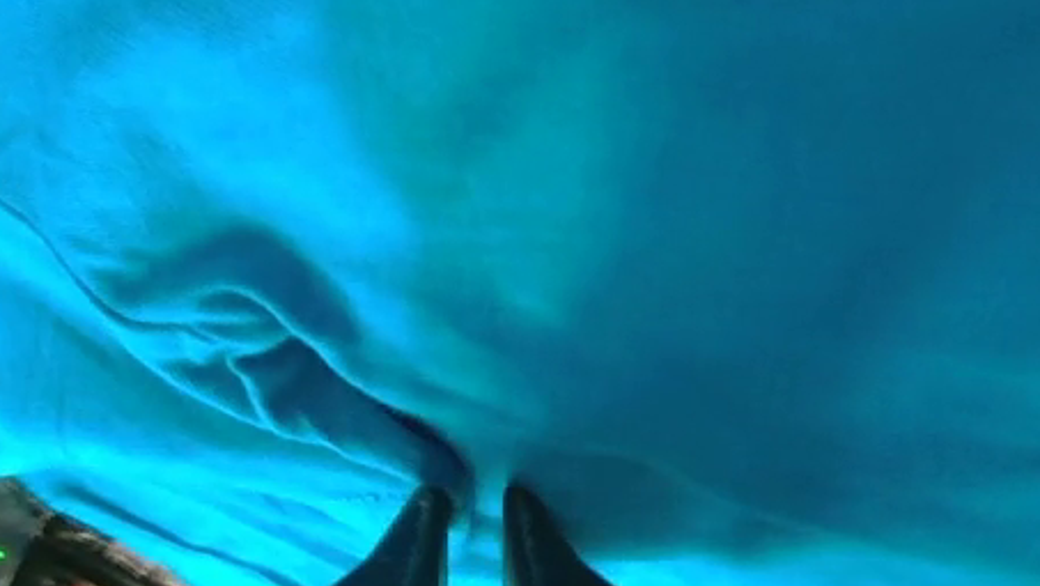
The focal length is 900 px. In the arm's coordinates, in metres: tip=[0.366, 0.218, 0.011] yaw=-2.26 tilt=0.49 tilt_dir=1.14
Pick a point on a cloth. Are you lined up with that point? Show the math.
Cloth: at (738, 175)
Going straight down, the gripper lands at: (473, 503)
Offset right in the image ≈ 0.026 m
Offset up in the image ≈ 0.086 m
Image right, in the arm's axes = (cos(yaw), sin(yaw)) = (cos(-2.26), sin(-2.26)) = (-0.636, -0.772)
Image up, in the arm's axes = (-sin(yaw), cos(yaw)) = (0.772, -0.636)
Move = offset right · image right + offset up · image up = 0.026 · (-0.636, -0.772) + 0.086 · (0.772, -0.636) = (0.050, -0.075) m
New position = tip + move = (0.366, 0.218) + (0.050, -0.075) = (0.416, 0.143) m
Distance to move = √(0.050² + (-0.075)²) = 0.090 m
Lined up (within 0.02 m)? 0.090 ≥ 0.02, so no
